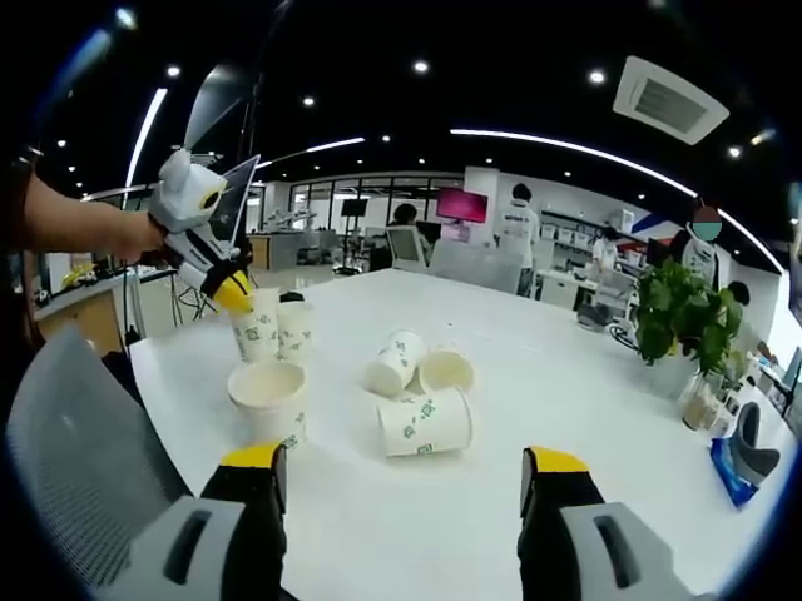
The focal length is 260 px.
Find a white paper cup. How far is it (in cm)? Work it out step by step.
Pixel: (444, 368)
Opposite edges: (419, 370), (473, 370)
Span in the image = 473 - 419 = 54 px
Physical span ≈ 7.2 cm
Depth = focal length · physical span / span in the image = 260 · 7.2 / 54 = 34.7 cm
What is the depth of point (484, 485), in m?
0.219
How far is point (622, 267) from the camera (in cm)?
311.3
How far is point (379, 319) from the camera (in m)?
0.634
